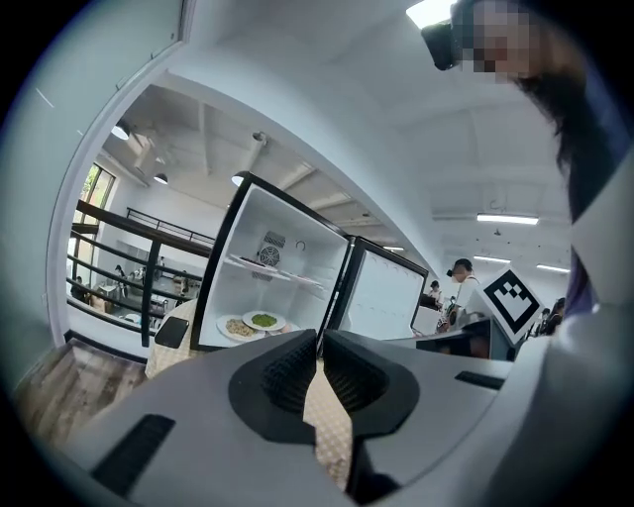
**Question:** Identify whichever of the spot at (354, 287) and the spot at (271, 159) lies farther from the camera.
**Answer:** I think the spot at (271, 159).

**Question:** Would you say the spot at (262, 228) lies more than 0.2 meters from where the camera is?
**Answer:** yep

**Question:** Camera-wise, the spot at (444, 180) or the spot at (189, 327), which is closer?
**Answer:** The spot at (189, 327) is closest.

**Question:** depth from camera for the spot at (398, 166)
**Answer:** That's 2.27 meters.

